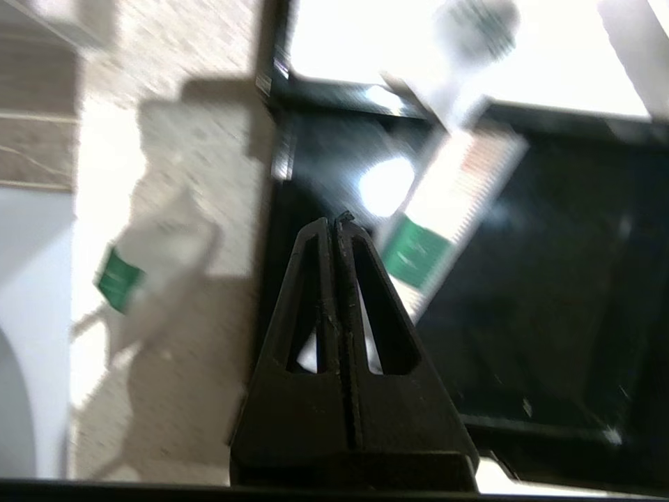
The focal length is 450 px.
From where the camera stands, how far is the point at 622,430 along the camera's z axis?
251mm

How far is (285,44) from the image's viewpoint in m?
0.163

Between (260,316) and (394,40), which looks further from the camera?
(260,316)

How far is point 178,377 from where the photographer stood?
240mm

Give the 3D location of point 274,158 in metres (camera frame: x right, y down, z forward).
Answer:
(-0.031, -0.047, 0.231)

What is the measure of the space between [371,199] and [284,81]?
0.267 feet

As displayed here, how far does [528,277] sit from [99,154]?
0.227 m

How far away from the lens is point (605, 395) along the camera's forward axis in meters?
0.249

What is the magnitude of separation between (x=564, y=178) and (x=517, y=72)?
0.080 m

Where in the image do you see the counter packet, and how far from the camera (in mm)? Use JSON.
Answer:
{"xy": [155, 251], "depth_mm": 199}

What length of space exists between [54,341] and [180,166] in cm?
34.4

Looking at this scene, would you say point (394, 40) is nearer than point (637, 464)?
Yes

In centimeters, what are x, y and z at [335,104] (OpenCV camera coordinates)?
(0.0, -5.4, 16.9)

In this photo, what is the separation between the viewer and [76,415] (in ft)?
0.785

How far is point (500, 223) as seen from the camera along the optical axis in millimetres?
230

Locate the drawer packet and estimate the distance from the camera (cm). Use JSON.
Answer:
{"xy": [446, 208], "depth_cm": 22.2}

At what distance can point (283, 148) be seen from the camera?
0.222 metres

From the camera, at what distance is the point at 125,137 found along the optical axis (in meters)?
0.224
